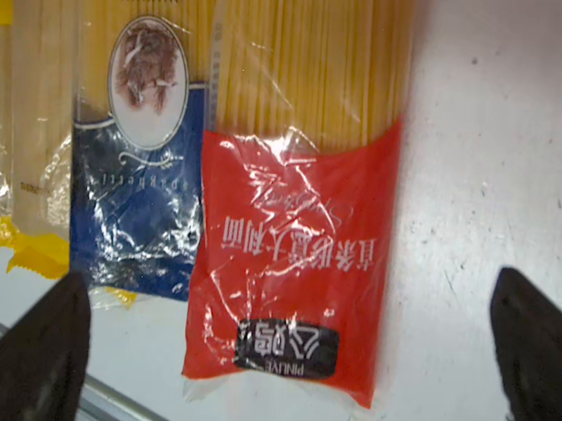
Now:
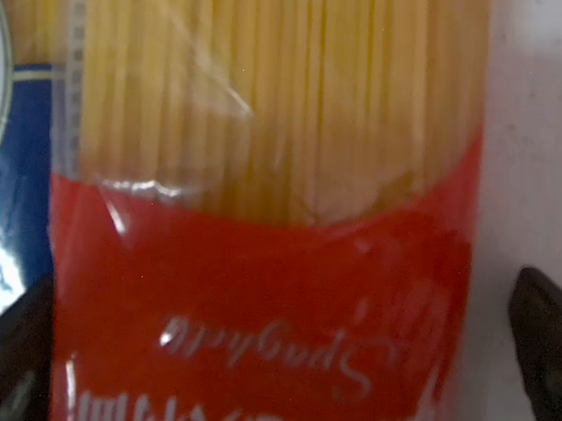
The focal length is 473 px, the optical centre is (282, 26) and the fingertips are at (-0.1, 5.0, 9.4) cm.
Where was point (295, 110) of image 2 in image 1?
[312, 107]
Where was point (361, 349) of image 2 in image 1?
[343, 206]
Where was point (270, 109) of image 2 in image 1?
[301, 104]
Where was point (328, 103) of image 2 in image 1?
[327, 104]
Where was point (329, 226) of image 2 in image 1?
[328, 155]
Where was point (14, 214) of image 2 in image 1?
[189, 149]
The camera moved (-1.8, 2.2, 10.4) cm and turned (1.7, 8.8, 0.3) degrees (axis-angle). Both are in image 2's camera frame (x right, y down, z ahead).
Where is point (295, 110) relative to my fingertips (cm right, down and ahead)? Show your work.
Same point in image 1: (312, 107)
Lens distortion: small
Without the rotation = (312, 107) rotated by (-1.7, -8.8, -0.3) degrees = (240, 122)
Parallax in x = 240 − 295 = -55 px
Pixels from centre = 240 − 282 = -42 px
Depth = (focal length × move right − pixels from centre × move ahead) ÷ parallax = (473 × (-1.8) − (-42) × 10.4) ÷ (-55) = (-851.4 − (-436.8)) ÷ (-55) = -414.6 ÷ (-55) = 7.5 cm
Right of the camera = (x − centre x) × depth ÷ focal length = (295 − 282) × 7.5 ÷ 473 = 0.2 cm
Down from the camera = (y − centre y) × depth ÷ focal length = (110 − 26) × 7.5 ÷ 473 = 1.3 cm
From the fingertips = (right, down, depth) − fingertips = (0.2, 1.3, 7.5) − (-0.1, 5.0, 9.4) = (0.3, -3.7, -1.9) cm
Between the fingers? no
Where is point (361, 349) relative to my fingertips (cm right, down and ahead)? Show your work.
Same point in image 1: (343, 206)
Lens distortion: small
Without the rotation = (343, 206) rotated by (-1.7, -8.8, -0.3) degrees = (271, 221)
Parallax in y = 221 − 349 = -128 px
Pixels from centre = 221 − 26 = 195 px
Depth = (focal length × move down − pixels from centre × move ahead) ÷ parallax = (473 × 2.2 − 195 × 10.4) ÷ (-128) = (1040.6 − 2028) ÷ (-128) = -987.4 ÷ (-128) = 7.7 cm
Right of the camera ≈ 1.3 cm
Down from the camera ≈ 5.0 cm
From the fingertips = (right, down, depth) − fingertips = (1.3, 5.0, 7.7) − (-0.1, 5.0, 9.4) = (1.4, 0.0, -1.7) cm
Between the fingers? yes
